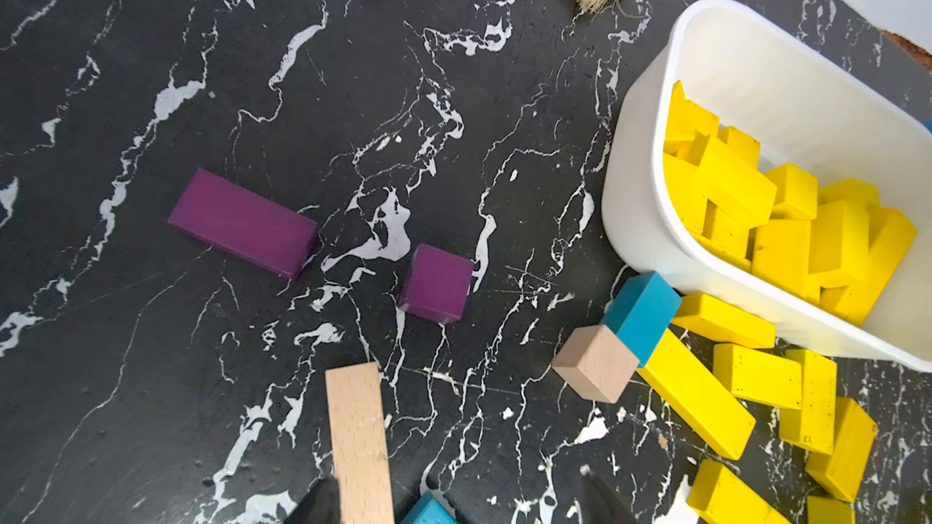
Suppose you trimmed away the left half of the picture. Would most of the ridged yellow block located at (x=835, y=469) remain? Yes.
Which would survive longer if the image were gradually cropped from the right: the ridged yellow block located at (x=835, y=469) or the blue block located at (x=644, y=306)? The blue block.
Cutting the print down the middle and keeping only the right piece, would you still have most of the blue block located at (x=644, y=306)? Yes.
